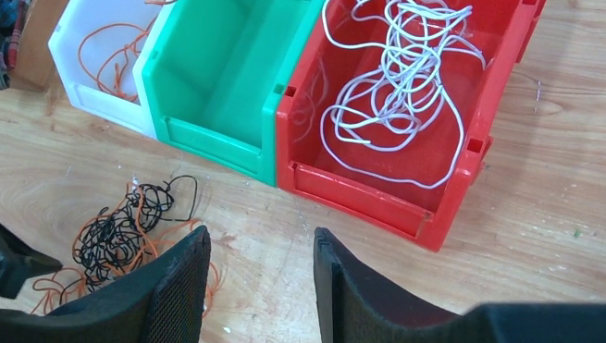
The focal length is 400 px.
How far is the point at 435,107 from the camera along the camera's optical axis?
299 mm

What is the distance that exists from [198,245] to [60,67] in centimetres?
32.9

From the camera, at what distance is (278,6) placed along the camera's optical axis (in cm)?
37.2

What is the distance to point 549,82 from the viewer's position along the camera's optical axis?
28.9 centimetres

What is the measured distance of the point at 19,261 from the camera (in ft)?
0.78

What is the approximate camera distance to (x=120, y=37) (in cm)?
39.4

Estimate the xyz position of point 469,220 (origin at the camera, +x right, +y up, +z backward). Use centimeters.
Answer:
(11.4, -3.4, -28.0)

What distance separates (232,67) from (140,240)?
180 millimetres

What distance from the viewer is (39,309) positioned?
1.216ft

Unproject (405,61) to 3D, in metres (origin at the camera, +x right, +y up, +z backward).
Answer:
(0.071, 0.076, -0.283)

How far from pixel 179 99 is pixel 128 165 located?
102mm

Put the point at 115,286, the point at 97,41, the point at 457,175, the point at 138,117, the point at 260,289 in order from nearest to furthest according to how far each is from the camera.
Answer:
1. the point at 115,286
2. the point at 457,175
3. the point at 260,289
4. the point at 138,117
5. the point at 97,41

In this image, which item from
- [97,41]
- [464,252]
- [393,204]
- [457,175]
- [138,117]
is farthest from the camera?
[97,41]

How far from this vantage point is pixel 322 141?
0.975 feet

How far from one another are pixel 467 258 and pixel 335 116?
5.23 inches

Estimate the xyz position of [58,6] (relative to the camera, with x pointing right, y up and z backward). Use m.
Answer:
(-0.281, 0.191, -0.445)

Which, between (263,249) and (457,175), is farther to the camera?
(263,249)

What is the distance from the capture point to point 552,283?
256 mm

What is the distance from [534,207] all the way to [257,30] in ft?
0.88

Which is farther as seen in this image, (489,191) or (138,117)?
(138,117)

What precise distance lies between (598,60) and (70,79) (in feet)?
1.40

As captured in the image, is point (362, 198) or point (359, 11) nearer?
point (362, 198)

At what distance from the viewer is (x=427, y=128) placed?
301mm
